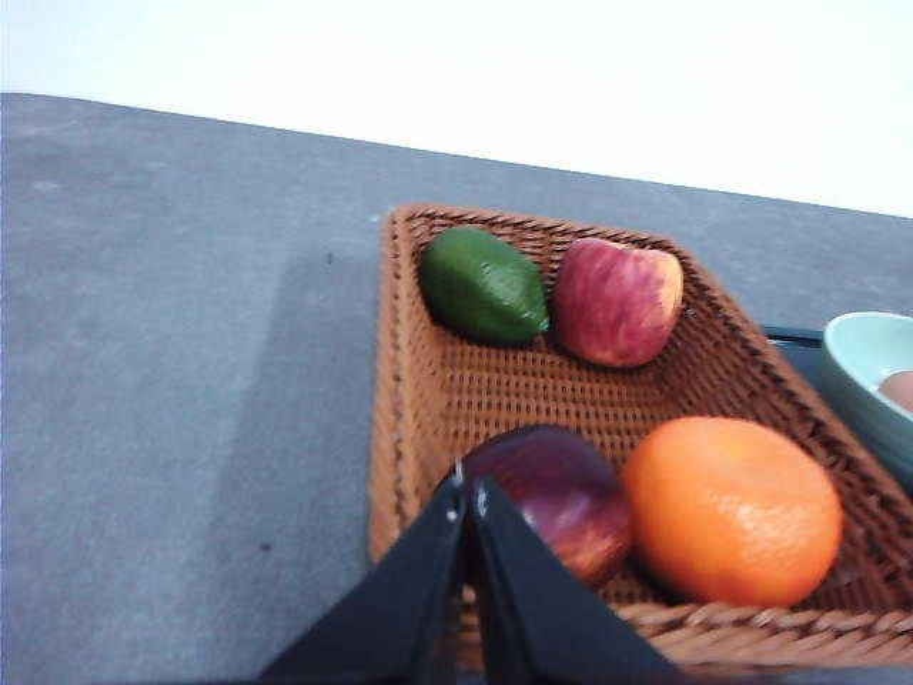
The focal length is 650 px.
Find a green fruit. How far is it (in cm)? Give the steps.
Position in the image: (482, 284)
Opposite edges: (421, 254), (548, 325)
Size in the image = √((548 - 421)² + (325 - 254)²) = 145 px
Actual size ≈ 8.3 cm
Distance from the camera = focal length · actual size / size in the image = 650 · 8.3 / 145 = 37.2 cm
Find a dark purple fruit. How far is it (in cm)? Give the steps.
Position in the image: (559, 500)
Opposite edges: (495, 437), (629, 547)
Size in the image = √((629 - 495)² + (547 - 437)²) = 173 px
Actual size ≈ 5.7 cm
Distance from the camera = focal length · actual size / size in the image = 650 · 5.7 / 173 = 21.4 cm
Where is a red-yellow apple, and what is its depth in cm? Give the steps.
Position in the image: (616, 301)
Opposite edges: (554, 292), (679, 318)
Size in the image = √((679 - 554)² + (318 - 292)²) = 128 px
Actual size ≈ 6.9 cm
Distance from the camera = focal length · actual size / size in the image = 650 · 6.9 / 128 = 35.0 cm
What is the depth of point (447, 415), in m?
0.32
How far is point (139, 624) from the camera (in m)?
0.21
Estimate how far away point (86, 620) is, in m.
0.21
